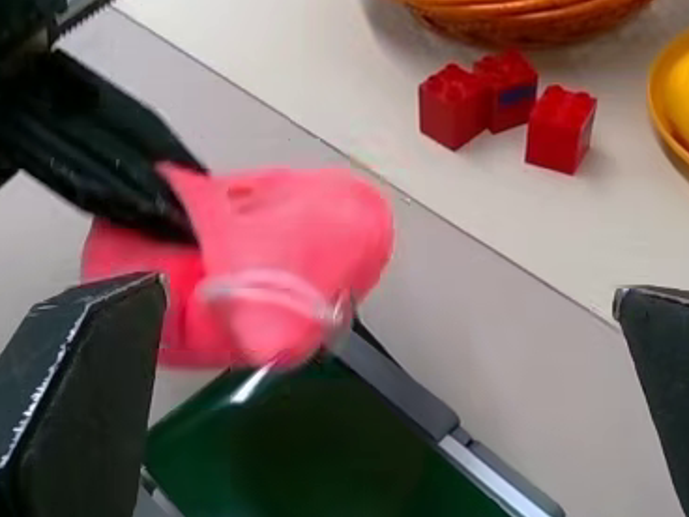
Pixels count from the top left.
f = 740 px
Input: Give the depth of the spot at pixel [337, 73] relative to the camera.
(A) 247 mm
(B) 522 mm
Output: B
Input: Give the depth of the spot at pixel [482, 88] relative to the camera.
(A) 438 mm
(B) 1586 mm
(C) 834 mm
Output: A
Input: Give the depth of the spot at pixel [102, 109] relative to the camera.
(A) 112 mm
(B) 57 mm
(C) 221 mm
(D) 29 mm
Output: C
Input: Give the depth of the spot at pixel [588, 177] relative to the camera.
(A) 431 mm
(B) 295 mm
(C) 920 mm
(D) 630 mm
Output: A
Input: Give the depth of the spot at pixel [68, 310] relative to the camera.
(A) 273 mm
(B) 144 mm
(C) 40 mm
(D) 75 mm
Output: D
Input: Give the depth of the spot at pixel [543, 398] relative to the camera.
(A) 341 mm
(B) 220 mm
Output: A
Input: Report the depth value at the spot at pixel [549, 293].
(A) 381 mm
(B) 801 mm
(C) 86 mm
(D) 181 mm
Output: A
